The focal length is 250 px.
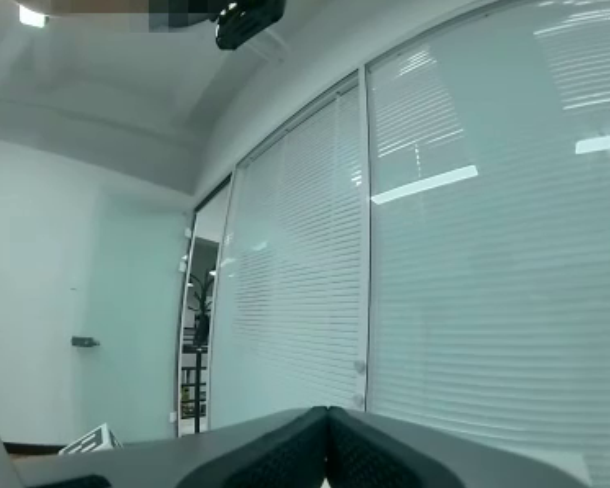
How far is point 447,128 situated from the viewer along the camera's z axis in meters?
0.62

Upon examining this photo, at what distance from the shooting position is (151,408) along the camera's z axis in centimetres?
159.8

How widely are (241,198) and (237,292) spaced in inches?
23.27

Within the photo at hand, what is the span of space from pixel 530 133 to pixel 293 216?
0.85 meters

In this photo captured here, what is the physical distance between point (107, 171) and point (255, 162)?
1531 mm

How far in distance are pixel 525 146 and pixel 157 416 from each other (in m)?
2.68

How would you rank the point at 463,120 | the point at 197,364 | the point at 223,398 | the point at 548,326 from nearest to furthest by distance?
1. the point at 548,326
2. the point at 463,120
3. the point at 223,398
4. the point at 197,364

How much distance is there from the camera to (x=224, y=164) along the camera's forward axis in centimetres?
189.2

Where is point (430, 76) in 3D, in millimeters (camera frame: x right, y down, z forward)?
(397, -573, 707)

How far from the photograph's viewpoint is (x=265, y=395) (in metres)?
0.87

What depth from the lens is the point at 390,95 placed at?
2.699 ft

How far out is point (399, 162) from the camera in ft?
2.34

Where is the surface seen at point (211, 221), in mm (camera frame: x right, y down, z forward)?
(-839, -213, 2207)

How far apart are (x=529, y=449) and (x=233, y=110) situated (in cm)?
278.8

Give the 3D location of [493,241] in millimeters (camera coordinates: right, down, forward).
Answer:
(405, -20, 456)

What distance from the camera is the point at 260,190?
134.7cm

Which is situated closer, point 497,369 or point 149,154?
point 497,369

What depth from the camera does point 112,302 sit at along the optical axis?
1.70 meters

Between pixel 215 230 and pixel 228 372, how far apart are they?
133.6cm

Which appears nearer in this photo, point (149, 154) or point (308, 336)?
point (308, 336)

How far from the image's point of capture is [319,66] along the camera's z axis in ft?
4.20

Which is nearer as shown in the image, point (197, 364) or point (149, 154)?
point (197, 364)

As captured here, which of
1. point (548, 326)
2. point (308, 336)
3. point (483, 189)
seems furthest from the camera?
point (308, 336)
